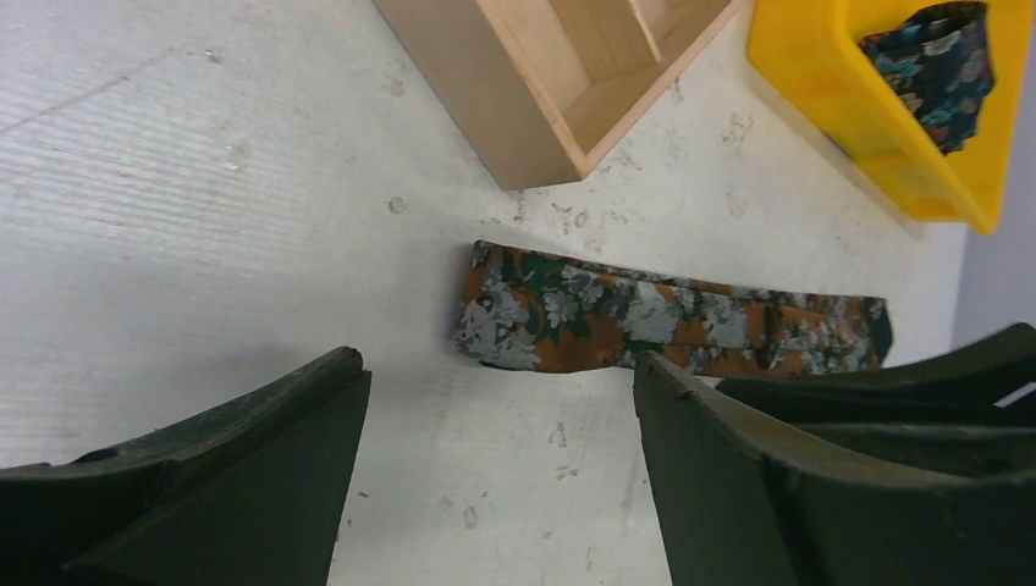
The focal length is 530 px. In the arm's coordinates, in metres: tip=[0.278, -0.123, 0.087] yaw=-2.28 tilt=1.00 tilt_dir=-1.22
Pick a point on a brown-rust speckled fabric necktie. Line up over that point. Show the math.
Brown-rust speckled fabric necktie: pixel (562, 314)
Going straight down, the gripper lands at: (385, 332)
Error right in the image ≈ 0.073 m
Error up in the image ≈ 0.005 m
Image right, in the arm's axes = (cos(yaw), sin(yaw)) = (cos(-2.28), sin(-2.28)) = (-0.651, -0.759)
Image up, in the arm's axes = (-sin(yaw), cos(yaw)) = (0.759, -0.651)
Move = error right × image right + error up × image up = 0.073 × (-0.651, -0.759) + 0.005 × (0.759, -0.651) = (-0.044, -0.059) m
Target = tip + move = (0.278, -0.123) + (-0.044, -0.059) = (0.234, -0.182) m
Length of the move = √((-0.044)² + (-0.059)²) = 0.074 m
Lined up already (within 0.02 m)? 0.074 ≥ 0.02, so no
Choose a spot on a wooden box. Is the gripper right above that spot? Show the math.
Wooden box: pixel (558, 73)
Going straight down, the gripper lands at: (385, 332)
Error right in the image ≈ 0.086 m
Error up in the image ≈ 0.118 m
Image right, in the arm's axes = (cos(yaw), sin(yaw)) = (cos(-2.28), sin(-2.28)) = (-0.651, -0.759)
Image up, in the arm's axes = (-sin(yaw), cos(yaw)) = (0.759, -0.651)
Move = error right × image right + error up × image up = 0.086 × (-0.651, -0.759) + 0.118 × (0.759, -0.651) = (0.034, -0.142) m
Target = tip + move = (0.278, -0.123) + (0.034, -0.142) = (0.312, -0.265) m
Length of the move = √(0.034² + (-0.142)²) = 0.146 m
Lined up (within 0.02 m)? 0.146 ≥ 0.02, so no
